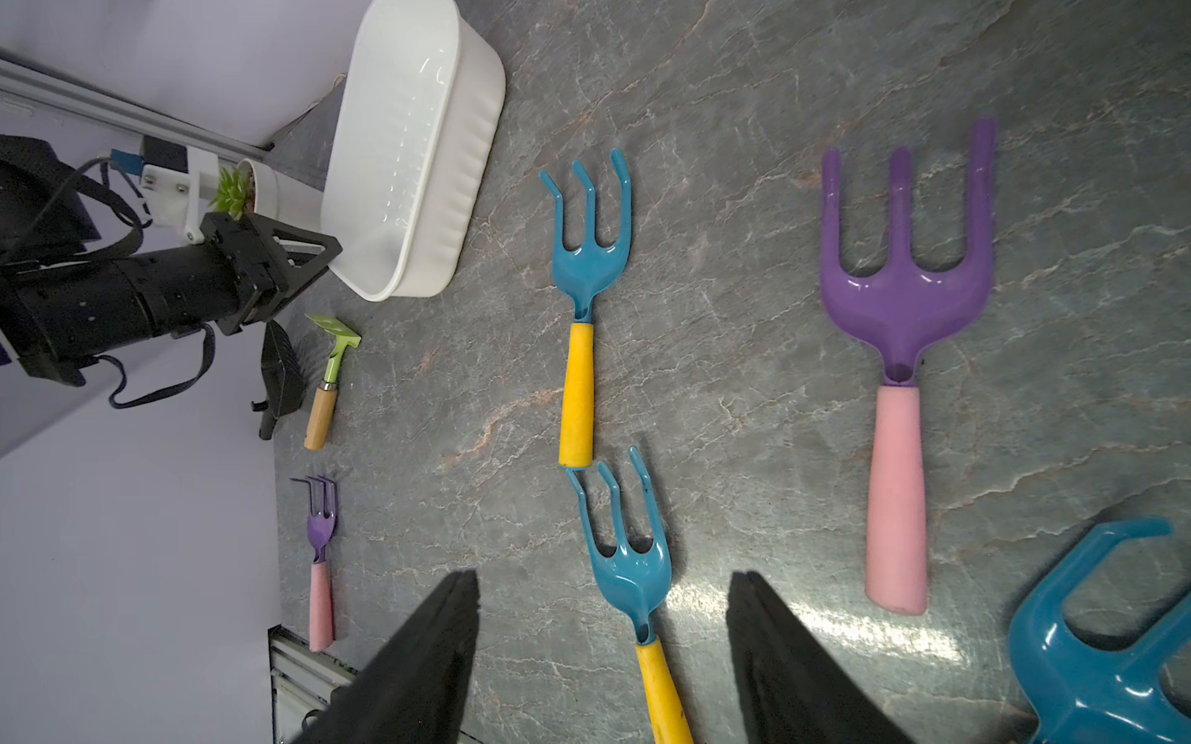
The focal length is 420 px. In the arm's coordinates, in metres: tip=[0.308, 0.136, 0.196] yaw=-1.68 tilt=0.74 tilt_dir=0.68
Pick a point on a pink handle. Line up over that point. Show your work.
Pink handle: pixel (897, 503)
Where the gripper would land: (767, 462)
Gap right in the image: about 0.062 m
Gap up in the image: about -0.009 m
Image right, in the arm's axes = (cos(yaw), sin(yaw)) = (cos(-1.68), sin(-1.68)) = (-0.109, -0.994)
Image up, in the arm's axes = (-sin(yaw), cos(yaw)) = (0.994, -0.109)
Move = gap right * image right + gap up * image up = 0.062 * (-0.109, -0.994) + (-0.009) * (0.994, -0.109) = (-0.016, -0.061) m
Goal = tip + move = (0.308, 0.136) + (-0.016, -0.061) = (0.292, 0.075) m
Distance to move = sqrt((-0.016)^2 + (-0.061)^2) = 0.063 m
Lined up to begin with (within 0.02 m)? 0.063 >= 0.02, so no
